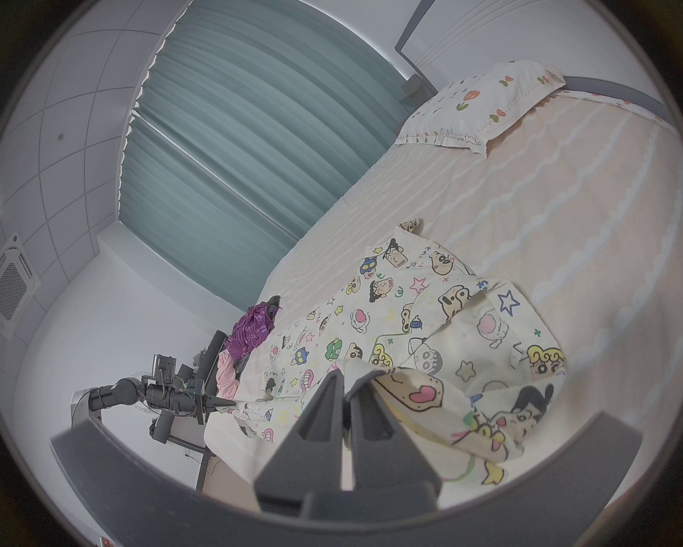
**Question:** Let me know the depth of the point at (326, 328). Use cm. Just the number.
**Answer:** 38.9

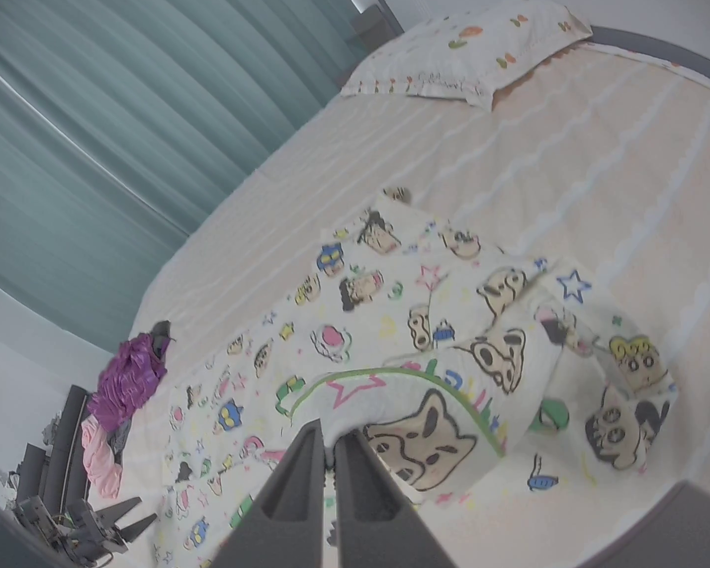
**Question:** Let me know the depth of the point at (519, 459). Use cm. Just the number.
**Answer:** 12.7

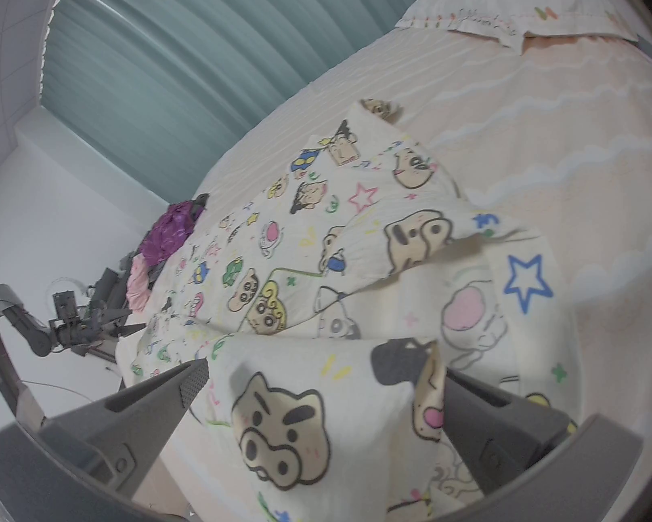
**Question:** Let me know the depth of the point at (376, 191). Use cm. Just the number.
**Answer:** 15.9

